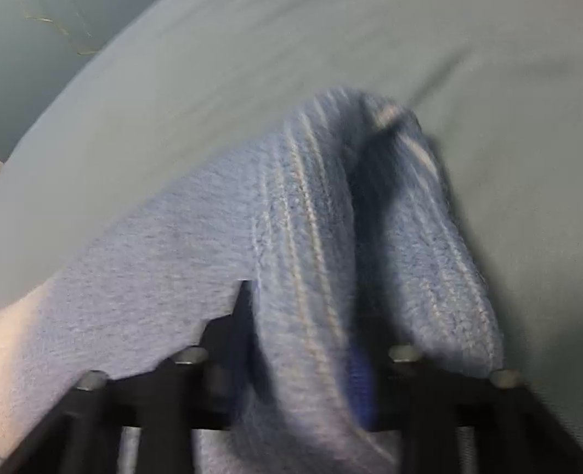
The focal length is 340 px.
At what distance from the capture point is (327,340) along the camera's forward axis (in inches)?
3.86

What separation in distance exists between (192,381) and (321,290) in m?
0.049

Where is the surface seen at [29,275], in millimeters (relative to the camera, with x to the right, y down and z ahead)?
(-247, 45, 249)

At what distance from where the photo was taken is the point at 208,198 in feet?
0.594

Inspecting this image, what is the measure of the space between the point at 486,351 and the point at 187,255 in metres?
0.143

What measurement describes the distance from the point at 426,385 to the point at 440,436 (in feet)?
0.057

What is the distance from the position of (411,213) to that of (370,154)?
3.9 cm

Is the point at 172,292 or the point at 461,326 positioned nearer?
the point at 461,326

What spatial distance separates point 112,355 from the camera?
163 mm

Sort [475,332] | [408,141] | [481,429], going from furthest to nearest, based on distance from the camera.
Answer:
[408,141], [475,332], [481,429]

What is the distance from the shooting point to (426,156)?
0.483 ft

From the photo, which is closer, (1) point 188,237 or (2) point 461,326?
(2) point 461,326

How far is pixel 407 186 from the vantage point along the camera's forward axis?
146mm

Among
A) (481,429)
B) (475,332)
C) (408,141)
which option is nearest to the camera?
(481,429)

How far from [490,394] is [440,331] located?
4.5cm

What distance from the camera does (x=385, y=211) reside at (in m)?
0.145

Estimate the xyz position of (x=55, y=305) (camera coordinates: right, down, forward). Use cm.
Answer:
(-17.1, 5.5, 20.1)

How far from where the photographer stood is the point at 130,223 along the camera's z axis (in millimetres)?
200

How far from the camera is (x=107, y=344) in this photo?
0.167 m

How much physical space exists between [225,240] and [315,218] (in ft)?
0.203

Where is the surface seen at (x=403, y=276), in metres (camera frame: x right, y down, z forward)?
(0.044, 0.016, 0.128)

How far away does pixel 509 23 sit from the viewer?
0.162 meters

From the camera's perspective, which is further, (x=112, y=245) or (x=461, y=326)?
(x=112, y=245)
